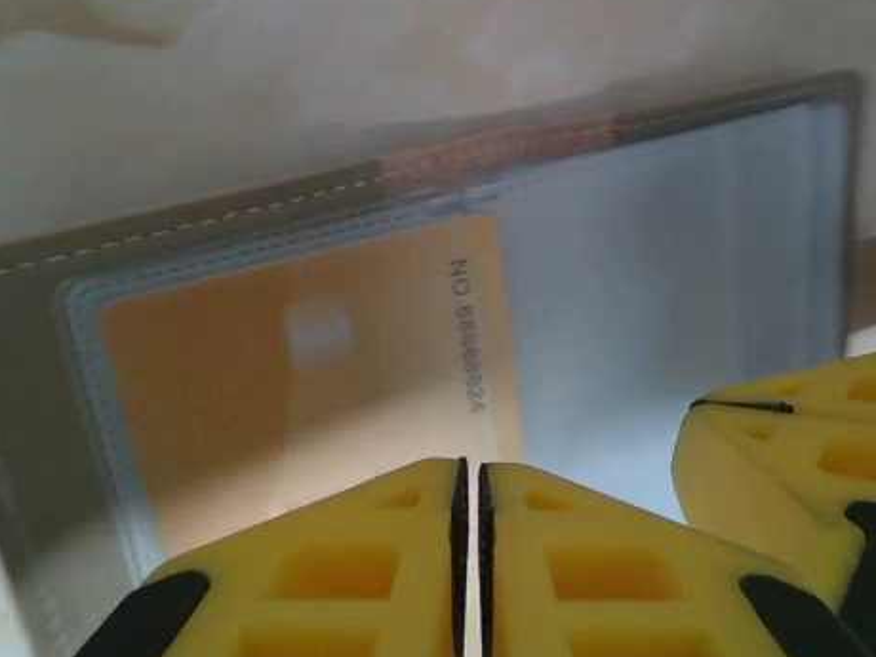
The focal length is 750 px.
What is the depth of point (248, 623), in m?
0.057
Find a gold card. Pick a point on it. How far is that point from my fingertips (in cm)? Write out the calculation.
Where the fingertips would meet: pixel (475, 496), depth ≈ 9.4 cm
Gold card: pixel (280, 383), depth ≈ 11.6 cm
Ahead = object depth - fingertip depth = 11.6 - 9.4 = 2.2 cm
Right of the fingertips ≈ -3.0 cm
Down from the fingertips ≈ -0.9 cm
Straight-line distance = √(ahead² + right² + down²) = √(2.2² + (-3.0)² + (-0.9)²) = 3.8 cm
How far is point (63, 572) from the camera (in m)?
0.108
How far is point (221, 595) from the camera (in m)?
0.060
